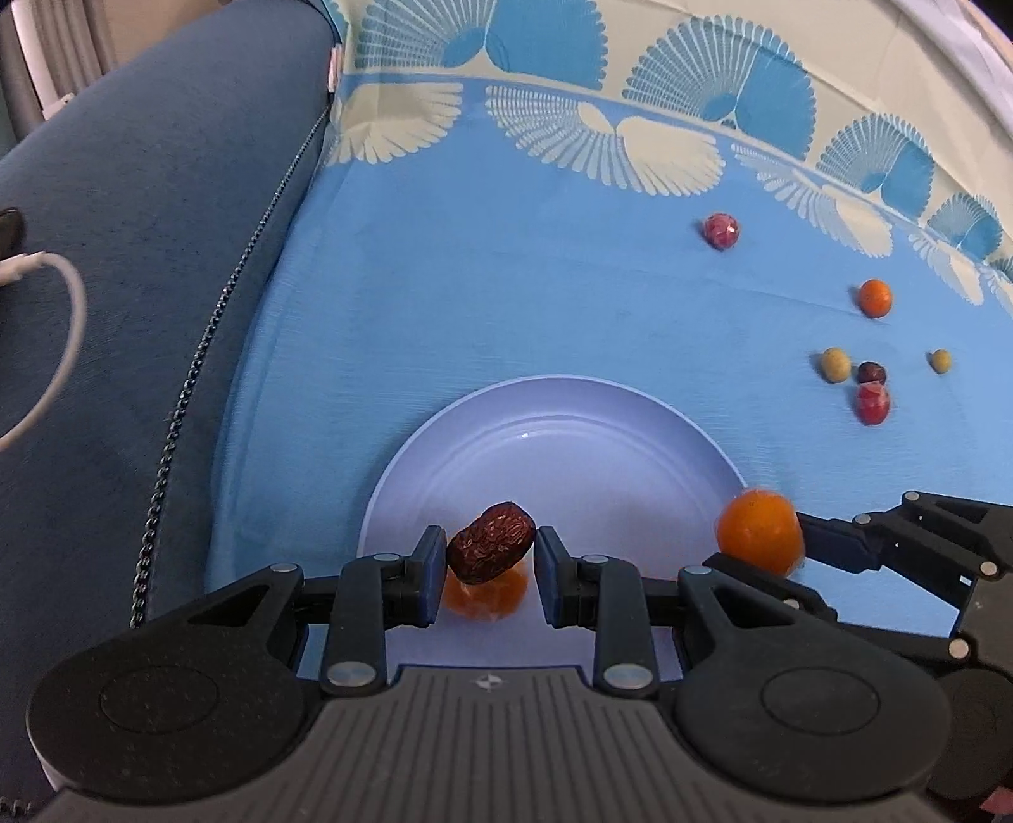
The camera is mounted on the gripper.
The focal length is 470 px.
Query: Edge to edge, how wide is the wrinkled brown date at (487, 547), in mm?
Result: 19 mm
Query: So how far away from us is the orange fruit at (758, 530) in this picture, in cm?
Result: 15.2 cm
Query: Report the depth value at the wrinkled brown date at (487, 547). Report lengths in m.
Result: 0.143 m
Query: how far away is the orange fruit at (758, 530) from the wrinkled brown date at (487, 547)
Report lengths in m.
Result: 0.101 m
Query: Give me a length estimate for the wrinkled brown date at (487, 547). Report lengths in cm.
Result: 3.0 cm
